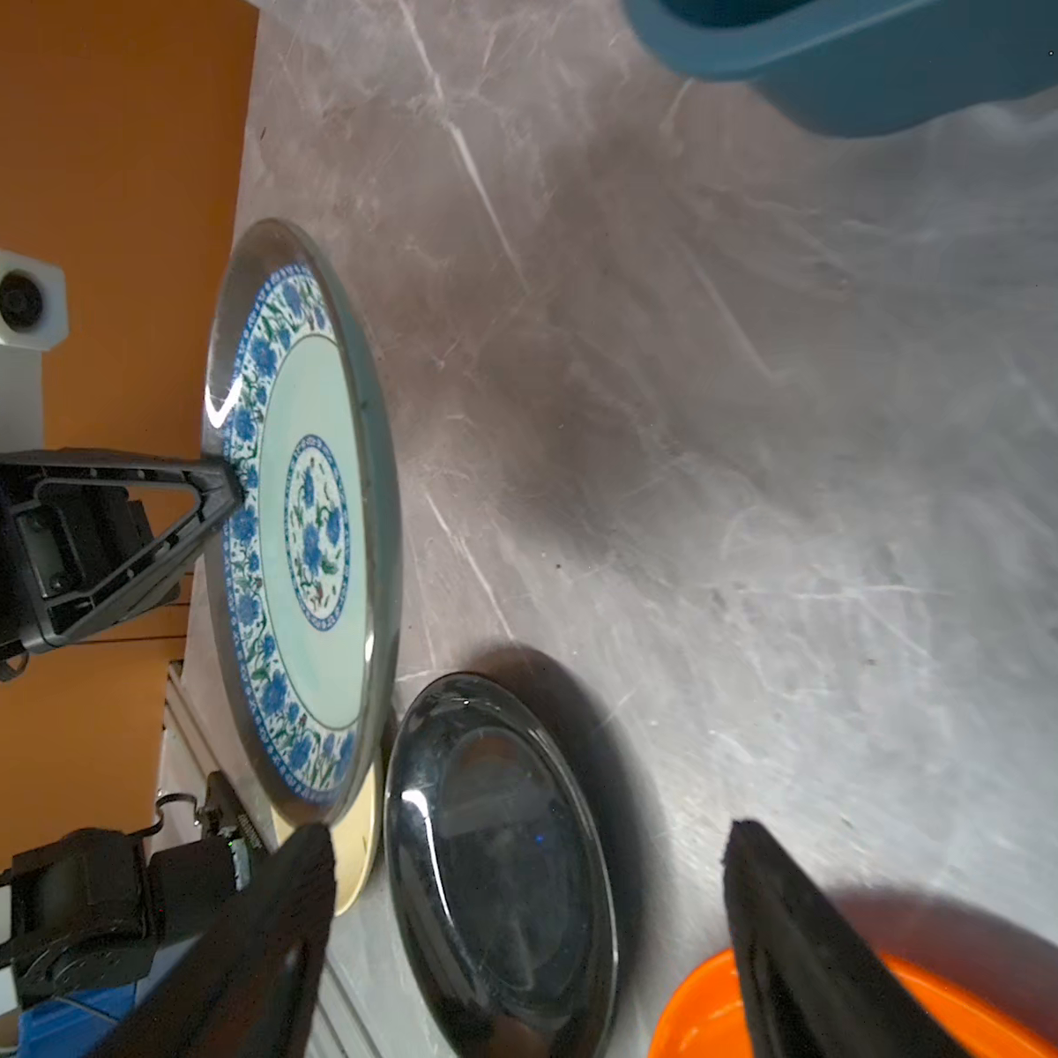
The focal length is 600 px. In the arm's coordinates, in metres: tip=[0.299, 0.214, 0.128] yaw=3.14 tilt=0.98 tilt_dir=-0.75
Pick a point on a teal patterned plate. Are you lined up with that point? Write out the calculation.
Teal patterned plate: pixel (301, 553)
Going straight down, the gripper lands at: (814, 736)
Offset right in the image ~ -0.106 m
Offset up in the image ~ 0.052 m
Image right, in the arm's axes = (cos(yaw), sin(yaw)) = (cos(3.14), sin(3.14)) = (-1.000, 0.002)
Image up, in the arm's axes = (-sin(yaw), cos(yaw)) = (-0.002, -1.000)
Move = offset right * image right + offset up * image up = -0.106 * (-1.000, 0.002) + 0.052 * (-0.002, -1.000) = (0.106, -0.052) m
New position = tip + move = (0.299, 0.214) + (0.106, -0.052) = (0.405, 0.162) m
Distance to move = sqrt(0.106**2 + (-0.052)**2) = 0.118 m
Lined up (within 0.02 m)? 0.118 >= 0.02, so no
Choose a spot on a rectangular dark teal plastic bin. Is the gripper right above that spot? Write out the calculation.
Rectangular dark teal plastic bin: pixel (860, 68)
Going straight down, the gripper lands at: (814, 736)
Offset right in the image ~ 0.041 m
Offset up in the image ~ 0.139 m
Image right, in the arm's axes = (cos(yaw), sin(yaw)) = (cos(3.14), sin(3.14)) = (-1.000, 0.002)
Image up, in the arm's axes = (-sin(yaw), cos(yaw)) = (-0.002, -1.000)
Move = offset right * image right + offset up * image up = 0.041 * (-1.000, 0.002) + 0.139 * (-0.002, -1.000) = (-0.041, -0.139) m
New position = tip + move = (0.299, 0.214) + (-0.041, -0.139) = (0.258, 0.075) m
Distance to move = sqrt((-0.041)**2 + (-0.139)**2) = 0.145 m
Lined up (within 0.02 m)? 0.145 >= 0.02, so no
